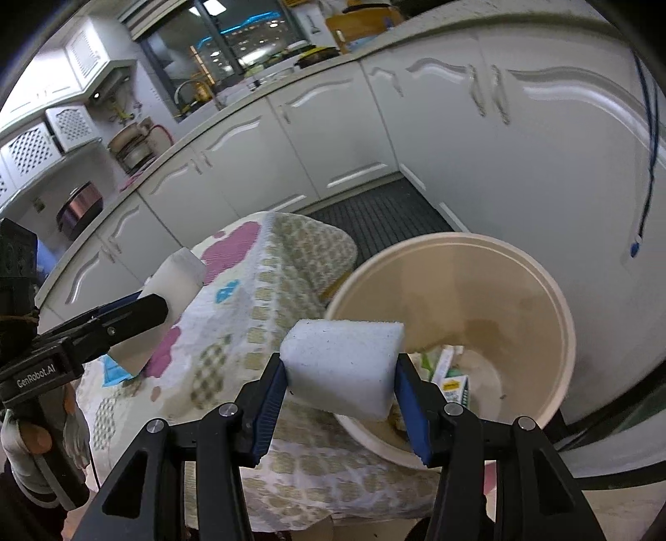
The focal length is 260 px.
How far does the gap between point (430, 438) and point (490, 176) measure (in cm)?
56.7

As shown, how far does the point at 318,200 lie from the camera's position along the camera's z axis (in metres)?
1.358

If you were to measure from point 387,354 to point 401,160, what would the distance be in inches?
50.90

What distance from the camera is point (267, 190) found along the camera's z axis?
4.194 ft

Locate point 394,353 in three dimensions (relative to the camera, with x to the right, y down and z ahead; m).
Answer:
(0.026, 0.025, 0.107)

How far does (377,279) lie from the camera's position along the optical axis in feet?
1.058

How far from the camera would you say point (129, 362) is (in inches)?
5.03

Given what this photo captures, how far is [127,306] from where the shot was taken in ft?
0.362

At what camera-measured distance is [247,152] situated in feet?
3.586

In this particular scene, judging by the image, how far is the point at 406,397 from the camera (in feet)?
0.293

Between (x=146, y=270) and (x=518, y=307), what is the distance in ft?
4.851

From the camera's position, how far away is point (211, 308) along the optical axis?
274 mm

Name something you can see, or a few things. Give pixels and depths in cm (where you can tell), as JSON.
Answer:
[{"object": "round beige plastic waste bin", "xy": [558, 316]}, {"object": "white rectangular foam block", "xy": [344, 366], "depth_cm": 10.3}]

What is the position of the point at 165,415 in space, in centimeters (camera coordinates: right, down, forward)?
(-17.0, 12.0, 19.7)

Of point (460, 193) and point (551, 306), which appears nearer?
point (551, 306)

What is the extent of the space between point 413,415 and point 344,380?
0.033 meters

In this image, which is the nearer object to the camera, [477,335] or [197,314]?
[197,314]

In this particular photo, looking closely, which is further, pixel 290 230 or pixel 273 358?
pixel 290 230
